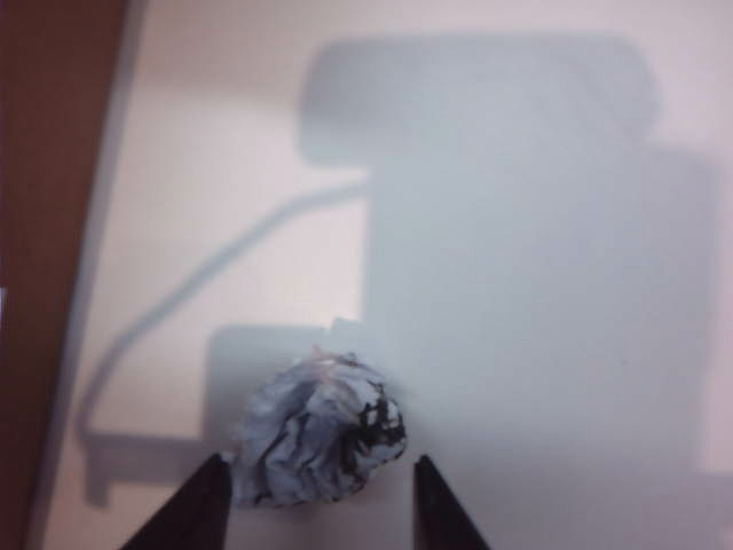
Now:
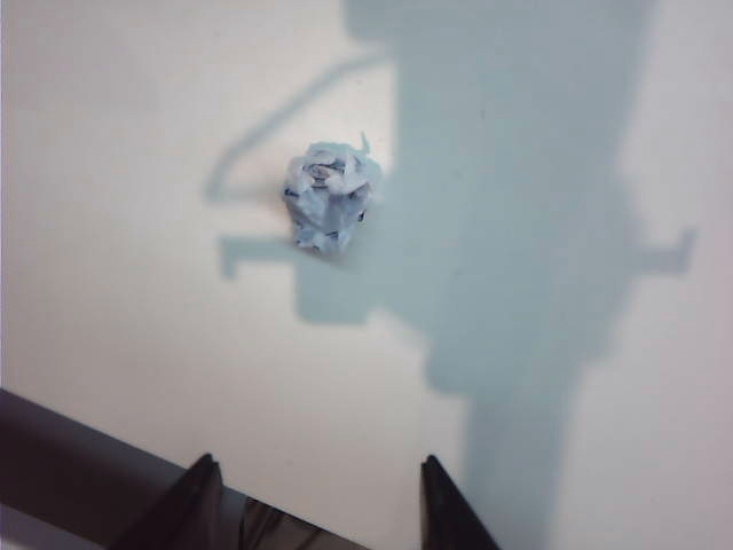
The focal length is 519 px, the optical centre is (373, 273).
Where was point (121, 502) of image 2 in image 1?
out of view
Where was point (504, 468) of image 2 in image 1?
out of view
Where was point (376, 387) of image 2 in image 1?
out of view
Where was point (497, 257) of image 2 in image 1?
out of view
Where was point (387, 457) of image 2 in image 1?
out of view
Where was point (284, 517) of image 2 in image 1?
out of view
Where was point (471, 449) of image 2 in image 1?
out of view
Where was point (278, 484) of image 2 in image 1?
out of view
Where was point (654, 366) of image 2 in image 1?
out of view
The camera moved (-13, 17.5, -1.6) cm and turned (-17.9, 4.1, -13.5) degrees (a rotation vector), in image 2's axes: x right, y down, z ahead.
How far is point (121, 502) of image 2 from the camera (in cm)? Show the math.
Same point in image 1: out of view, so can't triangulate
Estimated depth ≈ 26.9 cm
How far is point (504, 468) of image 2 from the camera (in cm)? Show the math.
Same point in image 1: out of view, so can't triangulate
Estimated depth ≈ 25.0 cm
